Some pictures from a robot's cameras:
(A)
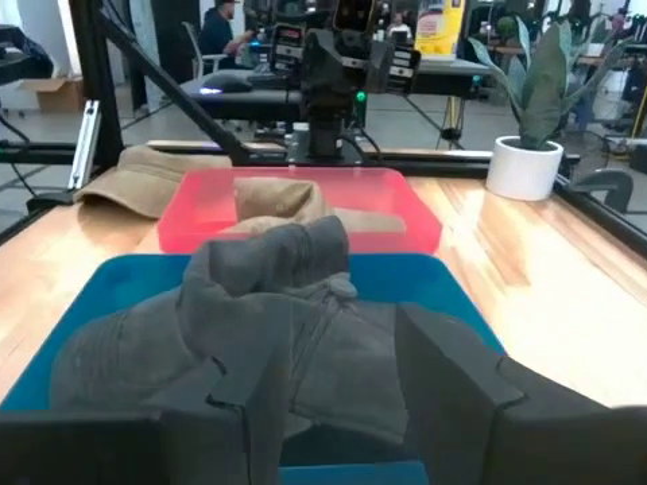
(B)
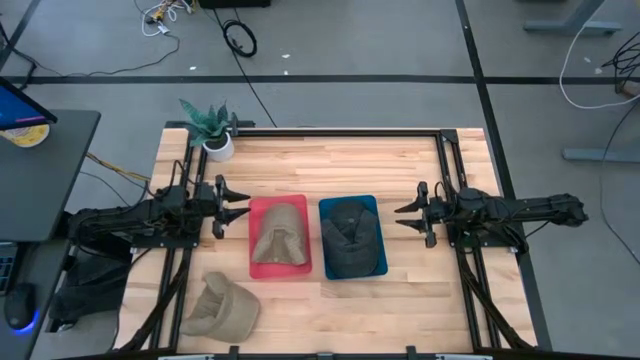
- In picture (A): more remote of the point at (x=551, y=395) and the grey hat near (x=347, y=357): The grey hat near (x=347, y=357)
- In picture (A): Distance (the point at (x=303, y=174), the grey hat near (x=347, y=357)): 36 cm
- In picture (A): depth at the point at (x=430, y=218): 42 cm
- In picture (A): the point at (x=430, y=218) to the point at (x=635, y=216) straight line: 294 cm
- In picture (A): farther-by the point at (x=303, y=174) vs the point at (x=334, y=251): 24 cm
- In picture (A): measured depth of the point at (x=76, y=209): 56 cm
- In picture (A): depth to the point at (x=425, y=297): 33 cm
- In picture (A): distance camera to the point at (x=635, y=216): 273 cm
